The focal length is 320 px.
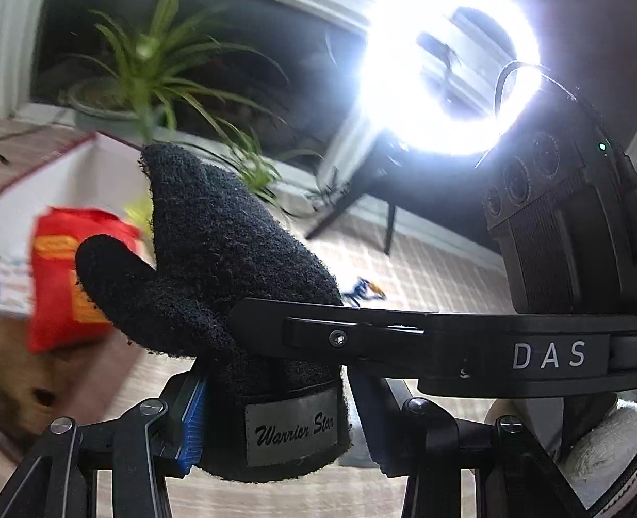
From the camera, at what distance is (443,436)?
67 millimetres

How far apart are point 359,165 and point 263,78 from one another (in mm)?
224

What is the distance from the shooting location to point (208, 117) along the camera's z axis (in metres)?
0.372

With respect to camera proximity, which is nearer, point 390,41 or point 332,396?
point 332,396

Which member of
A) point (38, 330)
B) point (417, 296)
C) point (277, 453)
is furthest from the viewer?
point (417, 296)

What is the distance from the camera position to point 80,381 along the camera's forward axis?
0.146m

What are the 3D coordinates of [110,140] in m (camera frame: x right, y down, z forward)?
(-0.228, -0.135, 0.284)

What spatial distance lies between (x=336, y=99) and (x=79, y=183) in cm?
42.4

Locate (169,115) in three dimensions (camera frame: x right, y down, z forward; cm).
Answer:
(-18.0, -18.0, 33.6)

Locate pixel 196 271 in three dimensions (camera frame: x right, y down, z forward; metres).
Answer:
(-0.042, 0.004, 0.105)

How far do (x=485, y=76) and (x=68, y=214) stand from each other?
0.590 m

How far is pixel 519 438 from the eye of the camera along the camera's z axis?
6.2cm

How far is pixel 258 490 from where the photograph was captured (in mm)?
212

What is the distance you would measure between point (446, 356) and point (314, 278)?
60mm

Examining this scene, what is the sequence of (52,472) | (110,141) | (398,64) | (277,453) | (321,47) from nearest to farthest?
(52,472)
(277,453)
(110,141)
(398,64)
(321,47)

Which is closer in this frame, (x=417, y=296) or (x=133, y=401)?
(x=133, y=401)

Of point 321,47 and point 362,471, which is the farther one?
point 321,47

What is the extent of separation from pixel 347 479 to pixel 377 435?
234 mm

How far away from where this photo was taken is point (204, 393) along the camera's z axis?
9.0 cm

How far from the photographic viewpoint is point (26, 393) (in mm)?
114

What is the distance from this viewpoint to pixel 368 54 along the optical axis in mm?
337

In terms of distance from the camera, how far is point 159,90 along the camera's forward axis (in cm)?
34.0

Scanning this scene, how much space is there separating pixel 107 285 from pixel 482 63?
1.870 feet
